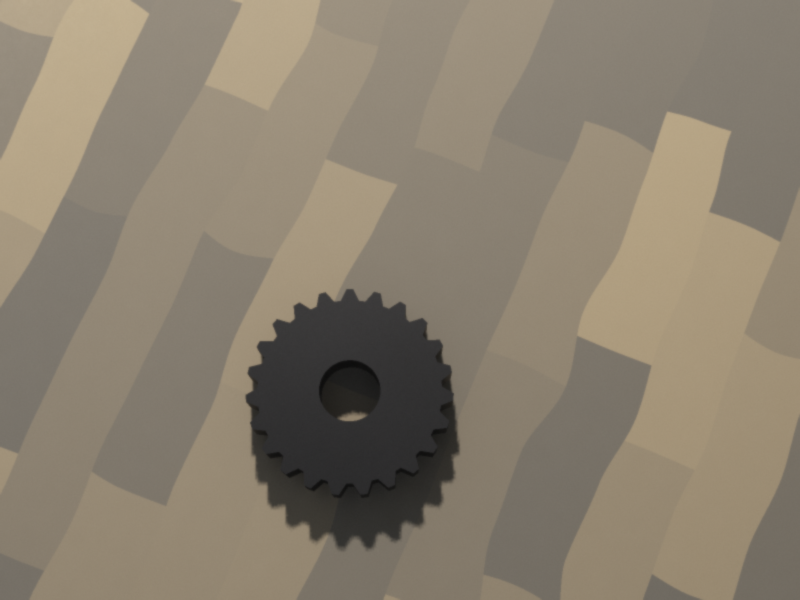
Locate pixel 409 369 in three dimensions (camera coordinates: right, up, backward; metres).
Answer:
(0.002, -0.015, -0.280)

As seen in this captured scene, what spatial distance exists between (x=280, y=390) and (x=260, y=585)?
0.042 meters

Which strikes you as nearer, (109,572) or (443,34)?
(109,572)

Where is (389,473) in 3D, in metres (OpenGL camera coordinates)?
(-0.002, -0.037, -0.275)

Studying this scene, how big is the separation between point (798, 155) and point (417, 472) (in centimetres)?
11.4

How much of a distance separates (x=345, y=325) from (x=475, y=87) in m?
0.066

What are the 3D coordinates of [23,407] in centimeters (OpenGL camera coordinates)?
(-8.3, -2.4, -28.8)

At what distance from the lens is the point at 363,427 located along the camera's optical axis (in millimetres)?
277

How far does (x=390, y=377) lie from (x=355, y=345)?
0.010 meters

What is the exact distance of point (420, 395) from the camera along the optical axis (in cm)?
27.9

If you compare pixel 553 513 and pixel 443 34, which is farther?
pixel 443 34

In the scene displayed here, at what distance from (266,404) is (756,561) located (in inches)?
4.35

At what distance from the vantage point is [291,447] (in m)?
0.276

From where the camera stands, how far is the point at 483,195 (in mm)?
298

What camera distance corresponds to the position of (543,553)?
281 millimetres

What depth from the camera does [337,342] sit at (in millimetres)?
281

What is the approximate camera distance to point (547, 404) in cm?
28.8

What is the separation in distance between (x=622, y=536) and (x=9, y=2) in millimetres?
188

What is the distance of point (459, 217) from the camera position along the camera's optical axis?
0.975 ft

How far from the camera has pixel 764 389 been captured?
0.946 feet
